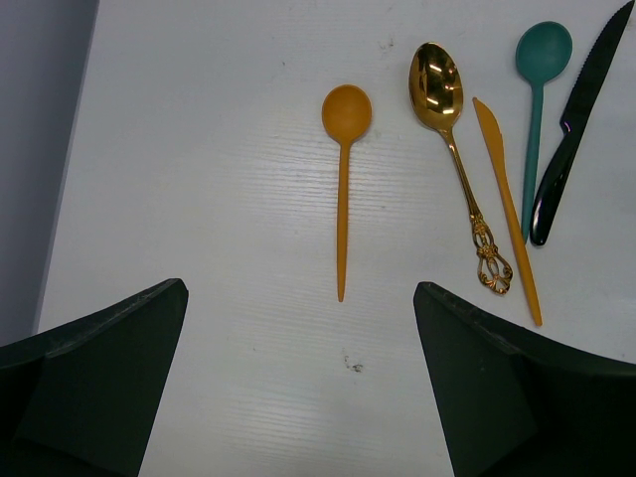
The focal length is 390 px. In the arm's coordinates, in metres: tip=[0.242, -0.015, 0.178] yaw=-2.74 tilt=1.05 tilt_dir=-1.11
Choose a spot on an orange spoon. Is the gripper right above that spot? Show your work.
Orange spoon: at (343, 199)
Spot straight below the gripper: (328, 299)
Offset right in the image ~ 0.012 m
Offset up in the image ~ 0.081 m
Image right, in the arm's axes = (cos(yaw), sin(yaw)) = (cos(-2.74), sin(-2.74)) = (-0.920, -0.391)
Image up, in the arm's axes = (-sin(yaw), cos(yaw)) = (0.391, -0.920)
Move = offset right * image right + offset up * image up = 0.012 * (-0.920, -0.391) + 0.081 * (0.391, -0.920) = (0.021, -0.079) m
Goal = tip + move = (0.242, -0.015) + (0.021, -0.079) = (0.263, -0.094) m
Length of the move = sqrt(0.021**2 + (-0.079)**2) = 0.082 m
Lined up (within 0.02 m)? 0.082 >= 0.02, so no
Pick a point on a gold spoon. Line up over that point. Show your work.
Gold spoon: at (437, 84)
Spot straight below the gripper: (328, 299)
Offset right in the image ~ 0.087 m
Offset up in the image ~ 0.164 m
Image right, in the arm's axes = (cos(yaw), sin(yaw)) = (cos(-2.74), sin(-2.74)) = (-0.920, -0.391)
Image up, in the arm's axes = (-sin(yaw), cos(yaw)) = (0.391, -0.920)
Move = offset right * image right + offset up * image up = 0.087 * (-0.920, -0.391) + 0.164 * (0.391, -0.920) = (-0.016, -0.185) m
Goal = tip + move = (0.242, -0.015) + (-0.016, -0.185) = (0.226, -0.200) m
Length of the move = sqrt((-0.016)**2 + (-0.185)**2) = 0.186 m
Lined up before moving (within 0.02 m)? 0.186 >= 0.02, so no
